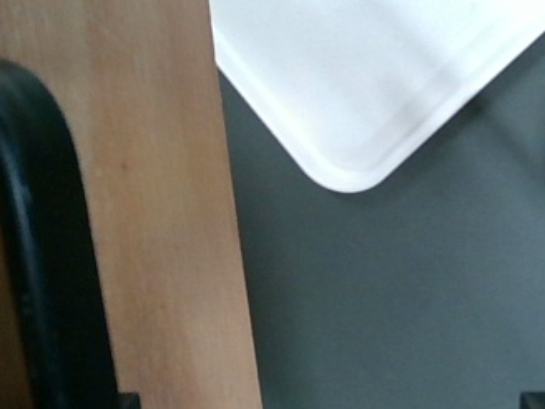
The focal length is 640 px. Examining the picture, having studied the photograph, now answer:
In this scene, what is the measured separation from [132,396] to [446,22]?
0.25m

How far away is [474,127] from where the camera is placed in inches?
12.91

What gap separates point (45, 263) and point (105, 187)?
0.227 ft

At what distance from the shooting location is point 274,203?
0.40 metres

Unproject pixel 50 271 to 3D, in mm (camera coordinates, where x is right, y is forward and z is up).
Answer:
(-34, 106, -10)

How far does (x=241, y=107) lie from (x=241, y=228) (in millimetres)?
77

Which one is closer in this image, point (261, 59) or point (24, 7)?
point (24, 7)

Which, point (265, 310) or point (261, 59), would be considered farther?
point (265, 310)

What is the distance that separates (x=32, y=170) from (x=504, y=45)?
0.27m

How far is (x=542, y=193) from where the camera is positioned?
31.8 centimetres

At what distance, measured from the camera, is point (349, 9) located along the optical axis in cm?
34.6

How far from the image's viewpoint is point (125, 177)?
17.9 centimetres

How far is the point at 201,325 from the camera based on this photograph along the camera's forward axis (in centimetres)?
20.2

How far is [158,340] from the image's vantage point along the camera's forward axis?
0.18 meters

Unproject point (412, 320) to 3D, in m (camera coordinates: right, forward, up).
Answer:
(0.082, 0.370, -0.068)

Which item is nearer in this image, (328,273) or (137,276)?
(137,276)

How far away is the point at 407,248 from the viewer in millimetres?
362

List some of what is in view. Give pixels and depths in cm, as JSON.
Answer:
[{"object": "black handle", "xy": [44, 281], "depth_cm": 10.5}]
